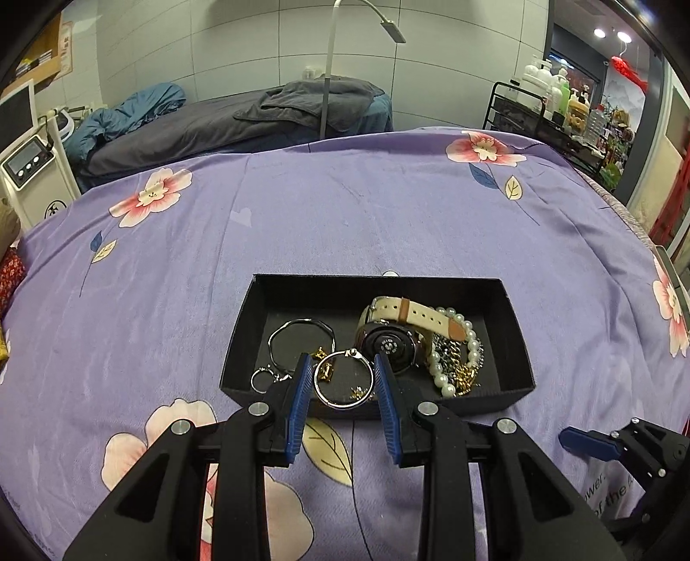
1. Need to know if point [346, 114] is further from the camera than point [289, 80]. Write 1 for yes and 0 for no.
0
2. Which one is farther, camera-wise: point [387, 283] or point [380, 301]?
point [387, 283]
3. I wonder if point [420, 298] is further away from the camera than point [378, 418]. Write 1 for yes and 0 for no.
1
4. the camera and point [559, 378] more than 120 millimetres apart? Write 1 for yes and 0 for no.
1
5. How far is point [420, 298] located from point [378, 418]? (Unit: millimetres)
97 millimetres
